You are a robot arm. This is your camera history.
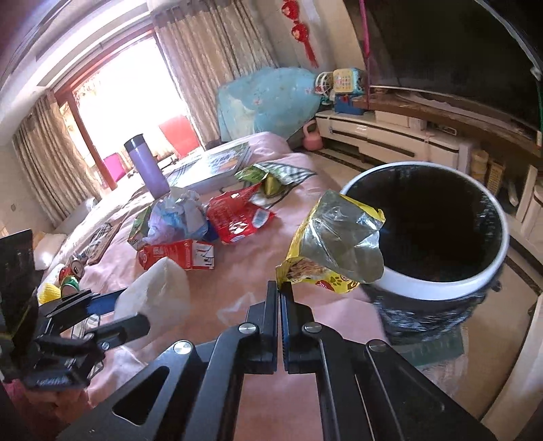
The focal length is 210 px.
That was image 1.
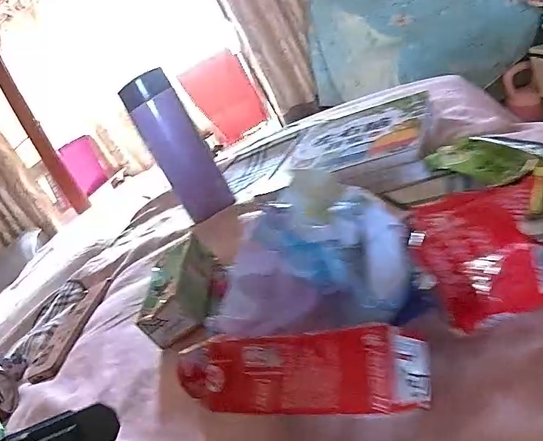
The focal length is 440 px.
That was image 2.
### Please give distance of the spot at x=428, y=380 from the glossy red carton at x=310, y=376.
~0.051 m

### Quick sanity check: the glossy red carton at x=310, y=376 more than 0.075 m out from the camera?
yes

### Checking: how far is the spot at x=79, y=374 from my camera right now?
~0.382 m

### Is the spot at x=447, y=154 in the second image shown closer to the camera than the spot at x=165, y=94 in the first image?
yes

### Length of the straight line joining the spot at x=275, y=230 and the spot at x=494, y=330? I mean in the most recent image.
~0.107 m

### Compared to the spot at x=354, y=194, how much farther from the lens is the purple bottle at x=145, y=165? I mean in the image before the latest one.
~0.229 m

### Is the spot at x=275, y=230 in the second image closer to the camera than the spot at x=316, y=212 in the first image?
no

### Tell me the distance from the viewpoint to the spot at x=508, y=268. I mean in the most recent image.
~0.159 m

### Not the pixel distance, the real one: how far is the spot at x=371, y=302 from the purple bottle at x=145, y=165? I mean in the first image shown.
~0.585 m

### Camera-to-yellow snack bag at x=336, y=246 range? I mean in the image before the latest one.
~0.100 m

